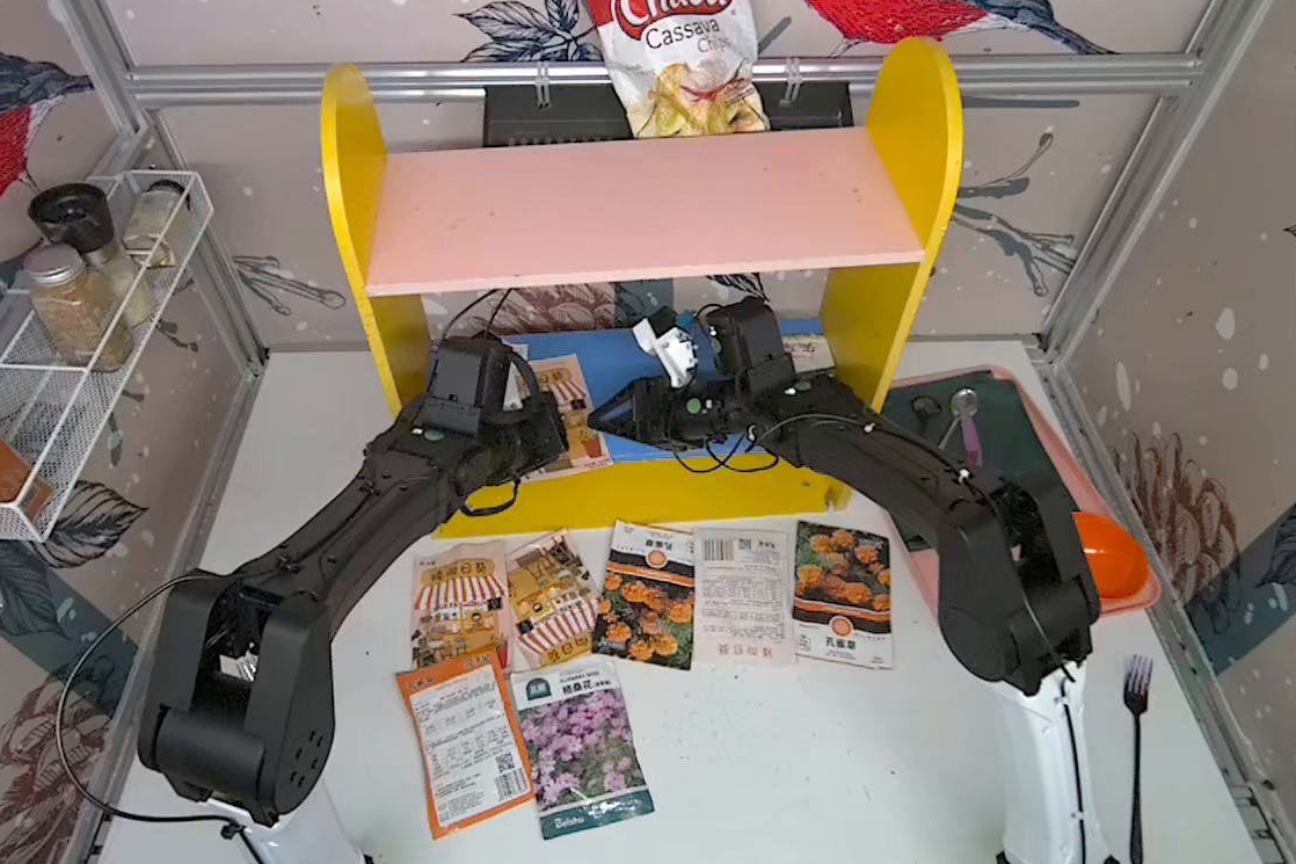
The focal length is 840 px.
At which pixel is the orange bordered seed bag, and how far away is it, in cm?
(473, 762), 85.2 cm
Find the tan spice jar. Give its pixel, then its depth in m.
(79, 316), 0.731 m
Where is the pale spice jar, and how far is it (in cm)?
(154, 222), 87.2 cm
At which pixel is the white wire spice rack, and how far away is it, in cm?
(1, 457), 64.2 cm
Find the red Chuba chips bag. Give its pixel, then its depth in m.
(671, 2), 0.834 m
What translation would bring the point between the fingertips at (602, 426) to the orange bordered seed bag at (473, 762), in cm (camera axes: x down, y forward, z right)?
33.9, -7.6, -12.9
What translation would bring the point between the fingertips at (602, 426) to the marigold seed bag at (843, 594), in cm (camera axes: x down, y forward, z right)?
19.5, 4.5, 27.8
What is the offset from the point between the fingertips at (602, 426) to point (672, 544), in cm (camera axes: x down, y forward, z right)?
14.3, 8.5, 8.4
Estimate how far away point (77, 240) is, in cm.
73.8
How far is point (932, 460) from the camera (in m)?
0.635
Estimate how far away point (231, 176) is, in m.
1.073
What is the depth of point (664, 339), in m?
0.892
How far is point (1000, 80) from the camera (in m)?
0.943
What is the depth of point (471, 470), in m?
0.684
